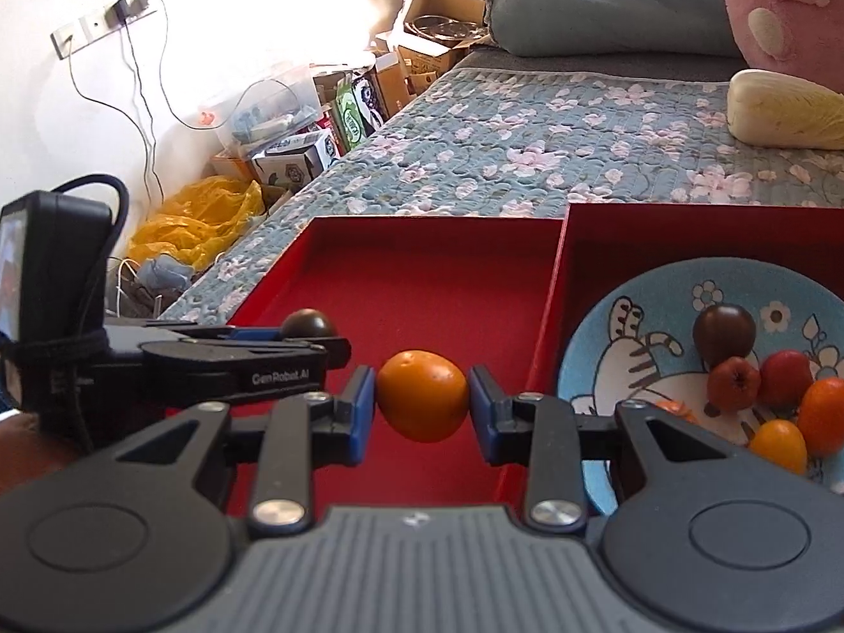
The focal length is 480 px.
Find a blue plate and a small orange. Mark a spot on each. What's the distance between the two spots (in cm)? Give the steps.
Blue plate: at (622, 379), depth ≈ 25.2 cm
Small orange: at (422, 403), depth ≈ 12.5 cm
Difference in the image plane ≈ 12.1 cm
Depth difference = 25.2 - 12.5 = 12.7 cm
Distance = √(difference in the image plane² + depth difference²) = √(12.1² + 12.7²) = 17.5 cm
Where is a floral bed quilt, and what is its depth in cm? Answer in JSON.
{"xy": [539, 149], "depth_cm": 50.4}
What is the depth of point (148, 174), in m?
1.201
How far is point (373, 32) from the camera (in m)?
1.886
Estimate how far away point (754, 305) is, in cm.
24.9
